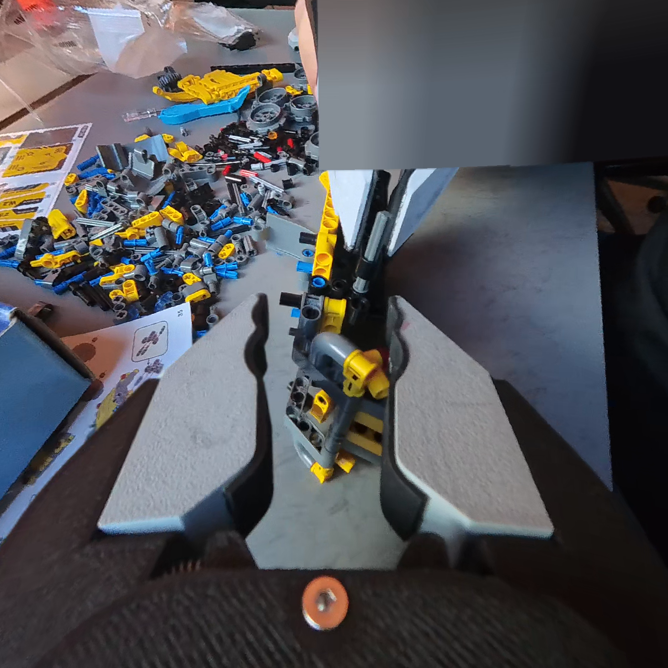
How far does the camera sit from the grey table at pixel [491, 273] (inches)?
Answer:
Approximately 9.8 in.
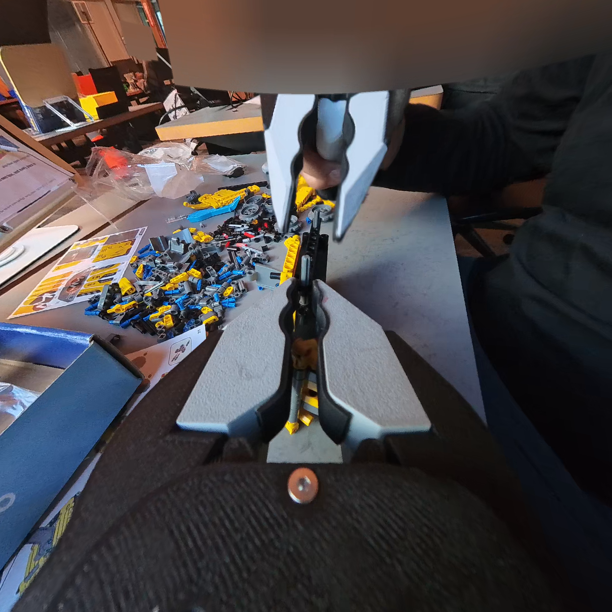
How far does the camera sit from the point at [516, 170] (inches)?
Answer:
Approximately 13.1 in.
